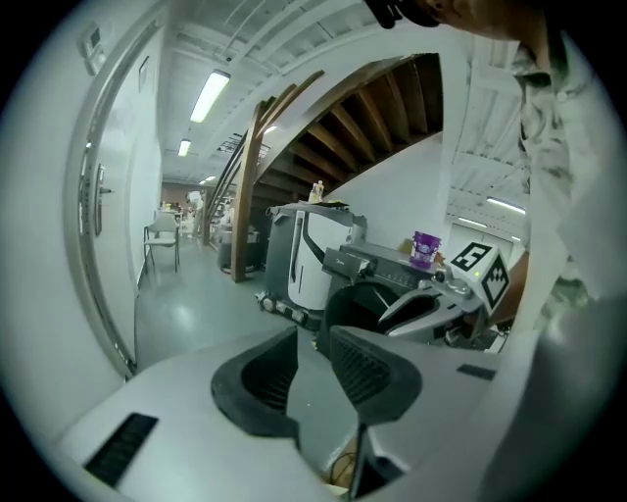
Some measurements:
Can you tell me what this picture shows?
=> It shows a fisheye view past a gripper's dark fingers into an indoor workspace with a wooden staircase, equipment and a person close by on the right.
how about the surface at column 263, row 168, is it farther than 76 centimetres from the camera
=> Yep
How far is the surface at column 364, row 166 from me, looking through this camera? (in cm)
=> 205
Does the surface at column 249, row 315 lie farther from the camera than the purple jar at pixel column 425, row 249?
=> Yep
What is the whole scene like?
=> This is a bright indoor workspace with white walls, a smooth grey floor and long ceiling lights. A wooden staircase rises in the middle behind some grey and black equipment, with a door and a chair to the left. A person stands close by on the right, near a white block with black square markers.
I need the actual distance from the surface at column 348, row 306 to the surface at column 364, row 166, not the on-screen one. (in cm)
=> 215
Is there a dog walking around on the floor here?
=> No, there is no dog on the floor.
